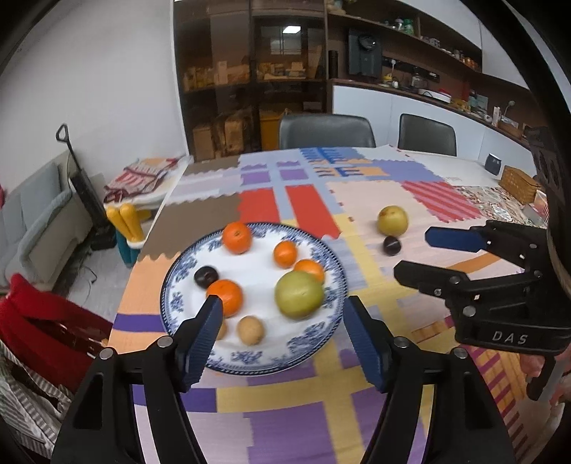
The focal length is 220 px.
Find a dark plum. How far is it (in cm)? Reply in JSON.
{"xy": [205, 277], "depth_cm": 23.4}
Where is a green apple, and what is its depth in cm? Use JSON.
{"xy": [299, 293], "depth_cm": 19.1}
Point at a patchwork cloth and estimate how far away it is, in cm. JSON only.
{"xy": [321, 410], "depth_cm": 14.6}
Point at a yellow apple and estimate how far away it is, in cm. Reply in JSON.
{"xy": [393, 220], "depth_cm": 28.8}
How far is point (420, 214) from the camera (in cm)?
36.2
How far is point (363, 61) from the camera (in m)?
1.076
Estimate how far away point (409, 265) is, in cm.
12.5
